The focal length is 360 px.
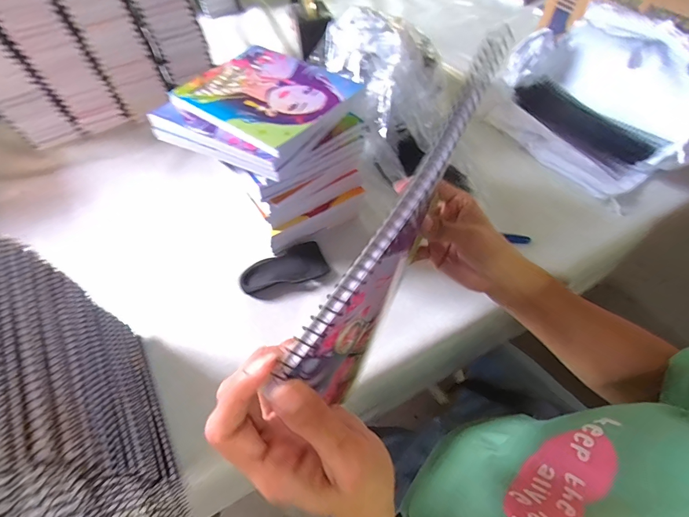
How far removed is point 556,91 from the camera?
63.7 cm

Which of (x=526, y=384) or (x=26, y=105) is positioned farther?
(x=26, y=105)

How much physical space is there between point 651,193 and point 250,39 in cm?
90.3

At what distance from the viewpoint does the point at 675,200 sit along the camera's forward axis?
511 mm

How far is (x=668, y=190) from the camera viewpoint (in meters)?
0.511

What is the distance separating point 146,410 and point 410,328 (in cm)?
30.8

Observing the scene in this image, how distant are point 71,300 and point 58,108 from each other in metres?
0.541

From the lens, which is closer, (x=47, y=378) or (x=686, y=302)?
(x=47, y=378)

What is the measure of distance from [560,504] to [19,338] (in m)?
0.390

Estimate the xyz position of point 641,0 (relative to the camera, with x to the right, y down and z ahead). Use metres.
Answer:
(0.427, -0.369, 0.517)

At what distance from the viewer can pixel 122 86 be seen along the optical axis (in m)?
0.678

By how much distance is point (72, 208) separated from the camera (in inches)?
24.11

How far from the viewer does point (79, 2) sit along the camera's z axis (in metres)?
0.569

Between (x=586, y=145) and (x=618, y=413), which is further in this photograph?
(x=586, y=145)

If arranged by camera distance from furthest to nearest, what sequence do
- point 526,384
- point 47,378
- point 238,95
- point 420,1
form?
1. point 420,1
2. point 526,384
3. point 238,95
4. point 47,378

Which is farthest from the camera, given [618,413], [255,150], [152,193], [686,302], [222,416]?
[686,302]

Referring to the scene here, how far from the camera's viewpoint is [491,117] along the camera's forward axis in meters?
0.624

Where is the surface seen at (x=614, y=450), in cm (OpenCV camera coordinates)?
(18.5, 13.1, 24.7)

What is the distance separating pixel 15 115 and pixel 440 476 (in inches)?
35.55

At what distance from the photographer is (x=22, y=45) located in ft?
1.932

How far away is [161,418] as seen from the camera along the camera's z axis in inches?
15.71

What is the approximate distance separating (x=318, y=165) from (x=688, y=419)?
398 mm

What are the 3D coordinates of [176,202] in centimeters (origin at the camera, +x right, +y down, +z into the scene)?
(-28.7, -9.5, 61.5)
